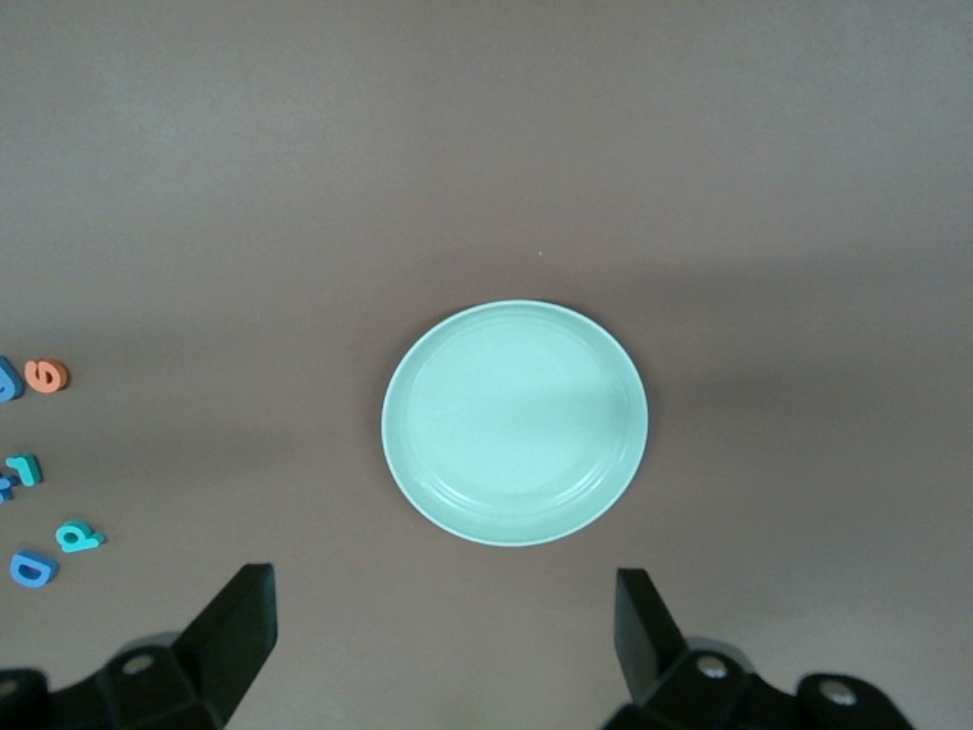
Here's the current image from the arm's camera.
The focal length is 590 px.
[request] Find the true width of the blue plate at (x=514, y=414). Use inches. Leave out the unit.
[reply] 7.8
